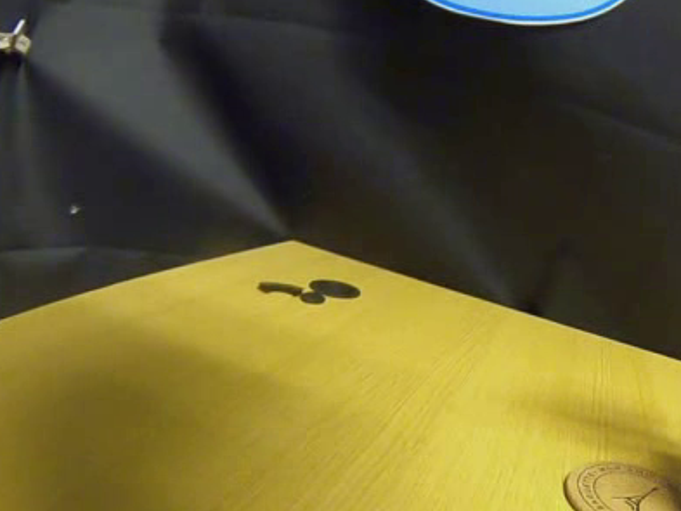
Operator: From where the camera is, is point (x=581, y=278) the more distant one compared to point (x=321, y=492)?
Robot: Yep.
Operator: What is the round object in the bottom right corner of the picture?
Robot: A round cork-like coaster
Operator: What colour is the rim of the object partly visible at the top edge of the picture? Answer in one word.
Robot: White
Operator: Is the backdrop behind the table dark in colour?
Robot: Yes, it is
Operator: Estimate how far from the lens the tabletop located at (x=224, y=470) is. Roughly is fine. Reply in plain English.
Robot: It's about 27 centimeters away.
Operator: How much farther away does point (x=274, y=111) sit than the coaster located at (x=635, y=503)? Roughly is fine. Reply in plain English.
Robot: Roughly 39 centimeters farther from the camera.
